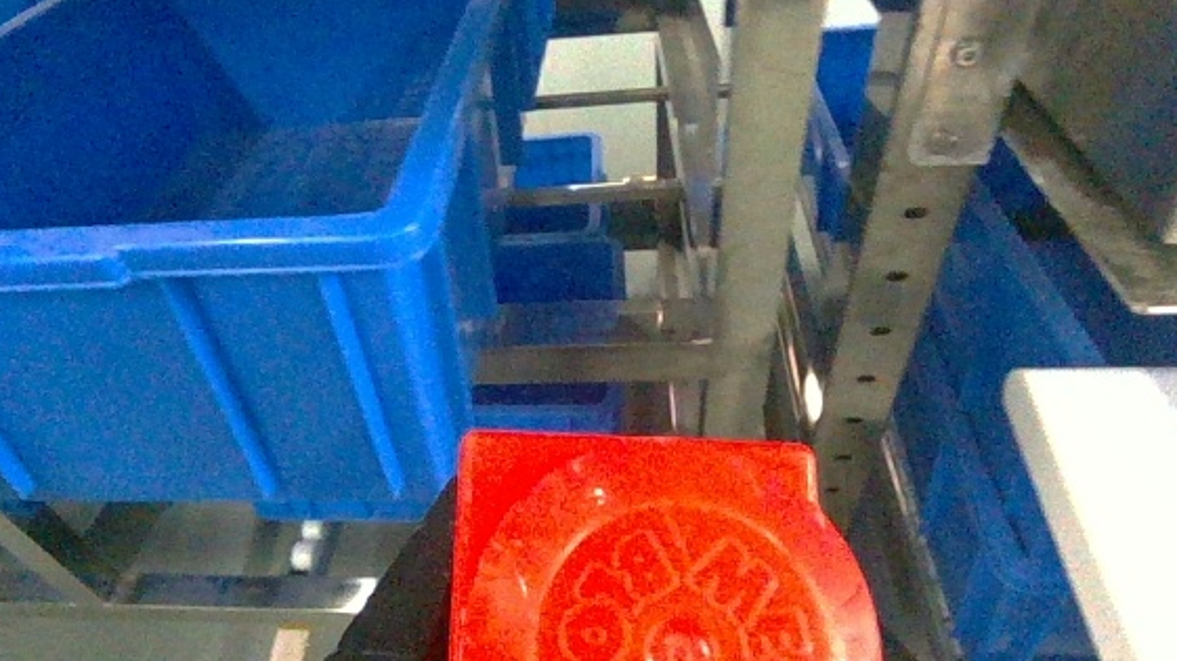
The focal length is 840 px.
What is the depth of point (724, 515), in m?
0.069
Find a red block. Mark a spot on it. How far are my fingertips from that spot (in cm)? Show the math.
Where the fingertips would meet: at (596, 510), depth ≈ 10.1 cm
Red block: at (661, 628), depth ≈ 6.6 cm
Ahead = object depth - fingertip depth = 6.6 - 10.1 = -3.5 cm
Right of the fingertips ≈ 0.2 cm
Down from the fingertips ≈ 0.1 cm
Distance = sqrt(ahead^2 + right^2 + down^2) = sqrt((-3.5)^2 + 0.2^2 + 0.1^2) = 3.5 cm
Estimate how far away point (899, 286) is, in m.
0.517
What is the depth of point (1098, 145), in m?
0.339
